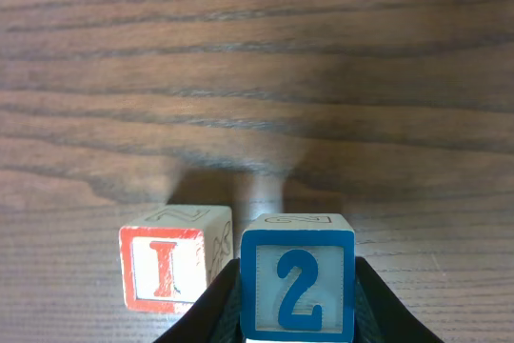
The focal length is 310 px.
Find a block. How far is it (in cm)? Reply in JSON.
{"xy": [296, 246], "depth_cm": 8.1}
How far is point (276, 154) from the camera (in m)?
0.123
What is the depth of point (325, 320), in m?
0.079
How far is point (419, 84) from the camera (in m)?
0.114
